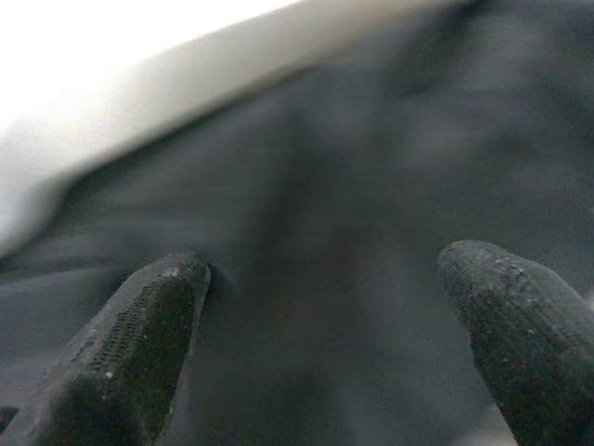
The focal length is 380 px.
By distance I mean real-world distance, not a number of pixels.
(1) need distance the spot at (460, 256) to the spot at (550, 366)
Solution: 3.4 cm
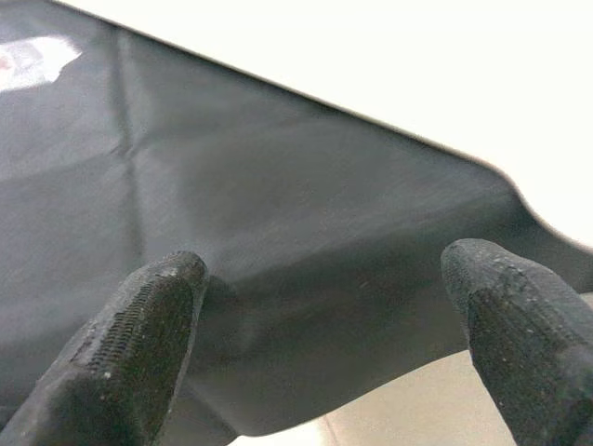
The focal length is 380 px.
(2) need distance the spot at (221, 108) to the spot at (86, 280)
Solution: 8.5 cm
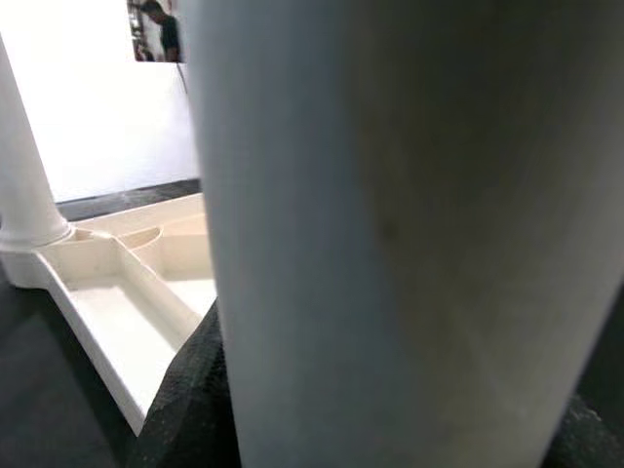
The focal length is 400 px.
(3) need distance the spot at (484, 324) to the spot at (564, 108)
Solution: 2.6 cm
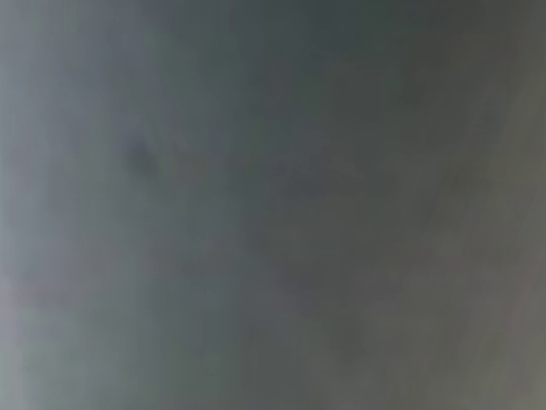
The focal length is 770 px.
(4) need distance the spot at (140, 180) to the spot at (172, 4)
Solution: 1.1 cm
